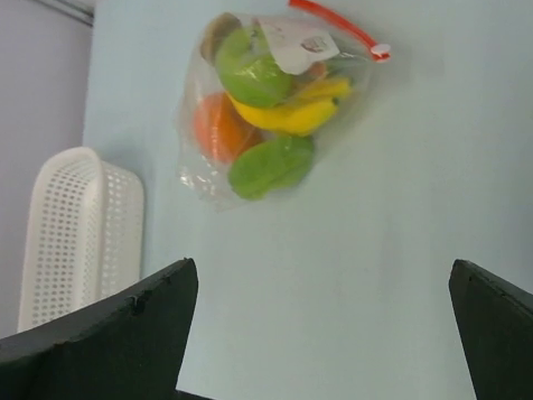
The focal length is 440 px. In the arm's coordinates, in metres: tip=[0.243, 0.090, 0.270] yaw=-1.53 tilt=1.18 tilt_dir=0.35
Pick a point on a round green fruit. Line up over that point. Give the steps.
Round green fruit: at (250, 74)
Where the gripper would land: (516, 280)
Offset right in the image: about -0.191 m
Offset up in the image: about 0.194 m
Image right, in the arm's axes = (cos(yaw), sin(yaw)) = (cos(-1.53), sin(-1.53)) = (0.041, -0.999)
Image up, in the arm's axes = (-sin(yaw), cos(yaw)) = (0.999, 0.041)
Move = offset right * image right + offset up * image up = -0.191 * (0.041, -0.999) + 0.194 * (0.999, 0.041) = (0.186, 0.199) m
Target = tip + move = (0.243, 0.090) + (0.186, 0.199) = (0.429, 0.289) m
Length of the move = sqrt(0.186^2 + 0.199^2) = 0.272 m
Already lined up (within 0.02 m)? 0.272 >= 0.02, so no
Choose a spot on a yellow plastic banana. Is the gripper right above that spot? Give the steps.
Yellow plastic banana: at (295, 119)
Where the gripper would land: (516, 280)
Offset right in the image: about -0.180 m
Offset up in the image: about 0.163 m
Image right, in the arm's axes = (cos(yaw), sin(yaw)) = (cos(-1.53), sin(-1.53)) = (0.041, -0.999)
Image up, in the arm's axes = (-sin(yaw), cos(yaw)) = (0.999, 0.041)
Move = offset right * image right + offset up * image up = -0.180 * (0.041, -0.999) + 0.163 * (0.999, 0.041) = (0.155, 0.187) m
Target = tip + move = (0.243, 0.090) + (0.155, 0.187) = (0.398, 0.277) m
Length of the move = sqrt(0.155^2 + 0.187^2) = 0.243 m
Lined up (within 0.02 m)? 0.243 >= 0.02, so no
